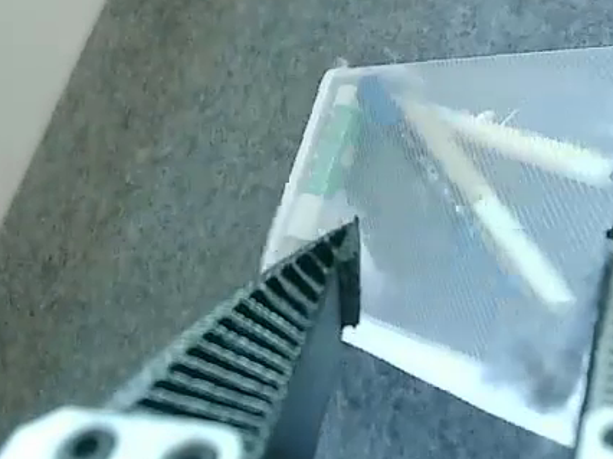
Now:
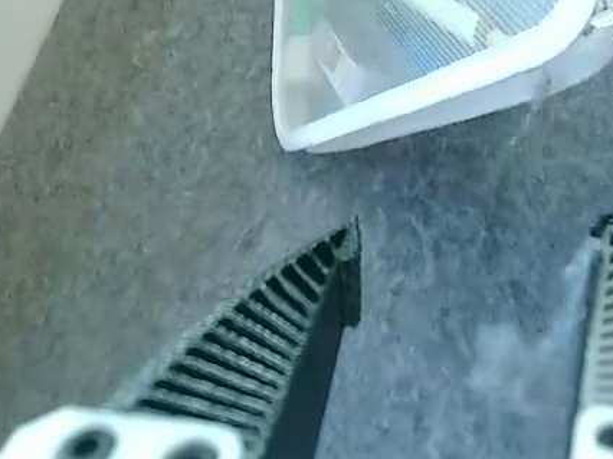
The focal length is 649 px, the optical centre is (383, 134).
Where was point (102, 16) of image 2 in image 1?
[93, 132]
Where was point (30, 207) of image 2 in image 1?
[25, 323]
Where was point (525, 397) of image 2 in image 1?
out of view
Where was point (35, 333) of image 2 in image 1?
hidden
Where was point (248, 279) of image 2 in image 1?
hidden
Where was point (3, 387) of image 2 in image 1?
out of view
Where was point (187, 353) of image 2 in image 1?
on the gripper
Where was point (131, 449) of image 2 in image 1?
on the gripper
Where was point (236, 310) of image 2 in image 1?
on the gripper
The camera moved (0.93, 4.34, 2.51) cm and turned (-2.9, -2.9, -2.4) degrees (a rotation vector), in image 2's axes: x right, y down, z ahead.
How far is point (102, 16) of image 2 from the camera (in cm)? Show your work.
In image 1: (93, 132)
Lens distortion: small
Without the rotation = (93, 132) rotated by (2.9, 2.9, 2.4) degrees = (132, 88)
Disparity in y = 88 - 16 = 72 px
Pixels from centre = 88 - 134 = -46 px
Depth = (focal length × move down - pixels from centre × move ahead) / disparity = (649 × 4.34 - (-46) × 2.51) / 72 = (2816.66 - (-115.46)) / 72 = 2932.12 / 72 = 40.7 cm
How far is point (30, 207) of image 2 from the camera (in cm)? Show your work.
In image 1: (25, 323)
Lens distortion: small
Without the rotation = (25, 323) rotated by (2.9, 2.9, 2.4) degrees = (64, 270)
Disparity in y = 270 - 207 = 63 px
Pixels from centre = 270 - 134 = 136 px
Depth = (focal length × move down - pixels from centre × move ahead) / disparity = (649 × 4.34 - 136 × 2.51) / 63 = (2816.66 - 341.36) / 63 = 2475.3 / 63 = 39.3 cm
